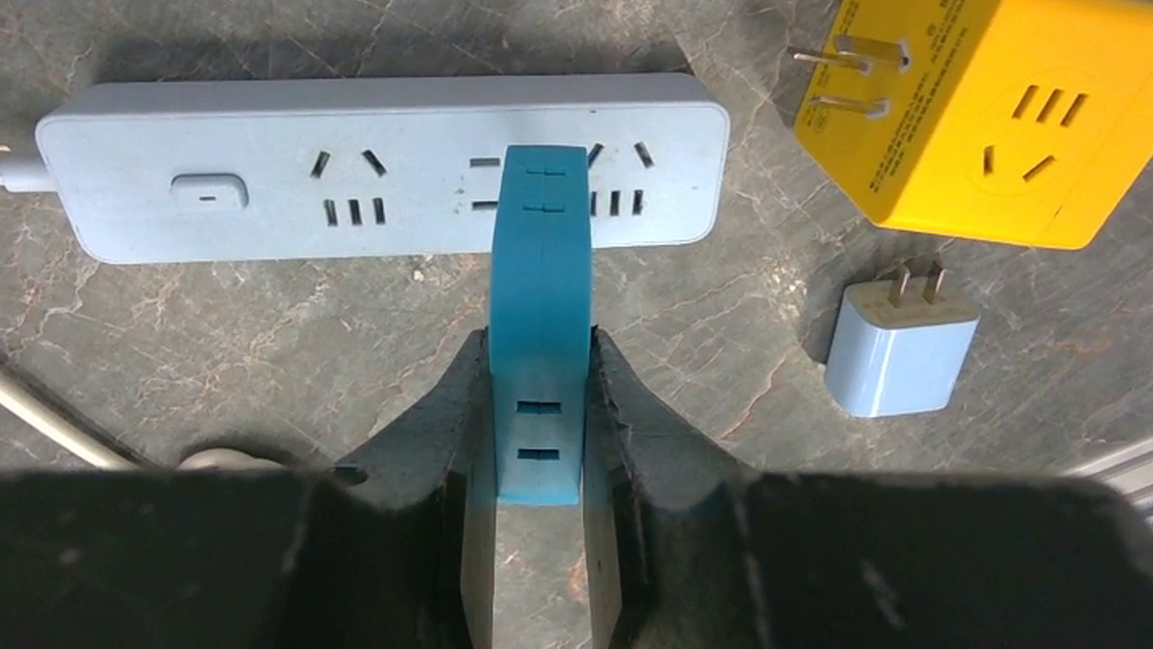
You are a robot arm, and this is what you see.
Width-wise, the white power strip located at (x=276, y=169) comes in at 4.7 cm.
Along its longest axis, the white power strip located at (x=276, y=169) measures 17.1 cm.
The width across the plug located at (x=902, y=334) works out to 4.3 cm.
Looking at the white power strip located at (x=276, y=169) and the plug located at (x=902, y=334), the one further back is the plug.
